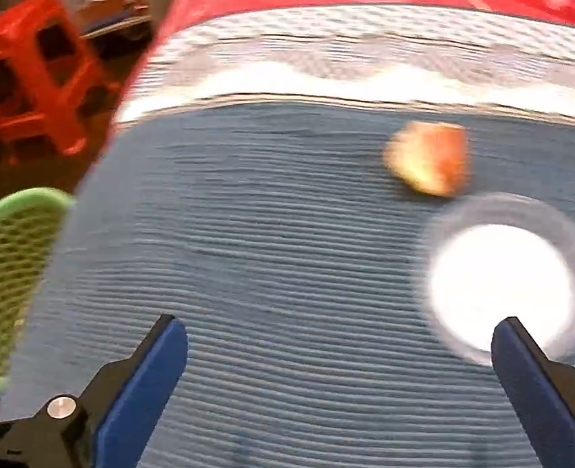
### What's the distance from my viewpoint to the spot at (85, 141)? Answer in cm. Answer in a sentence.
Measured from the camera, the spot at (85, 141) is 119.1 centimetres away.

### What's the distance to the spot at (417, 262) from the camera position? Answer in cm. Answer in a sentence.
Measured from the camera, the spot at (417, 262) is 20.7 centimetres away.

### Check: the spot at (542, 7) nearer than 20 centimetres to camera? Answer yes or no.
no

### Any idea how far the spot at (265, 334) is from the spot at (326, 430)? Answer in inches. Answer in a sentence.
A string stretched from the spot at (265, 334) to the spot at (326, 430) would measure 2.1 inches.

